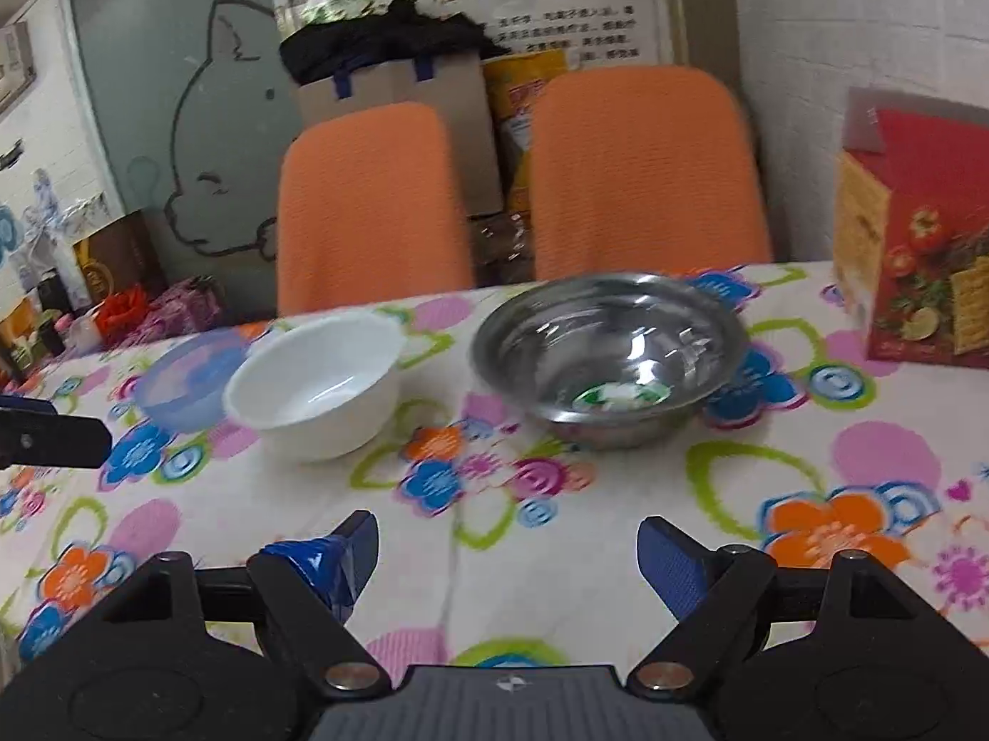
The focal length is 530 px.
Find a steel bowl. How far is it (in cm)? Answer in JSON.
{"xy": [610, 358], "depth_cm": 30.4}
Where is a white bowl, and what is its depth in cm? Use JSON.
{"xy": [317, 390], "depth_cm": 33.4}
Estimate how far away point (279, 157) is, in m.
1.26
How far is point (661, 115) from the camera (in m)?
0.72
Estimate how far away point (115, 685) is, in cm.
4.3
